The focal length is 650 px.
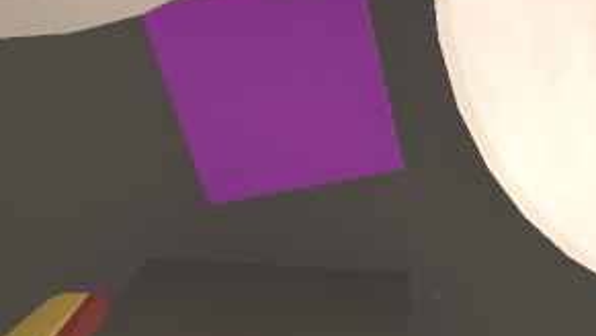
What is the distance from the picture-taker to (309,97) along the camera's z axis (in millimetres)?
165

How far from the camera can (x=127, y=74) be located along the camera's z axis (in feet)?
0.58

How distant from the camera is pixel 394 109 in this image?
16.7cm

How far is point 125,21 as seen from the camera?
6.72 inches
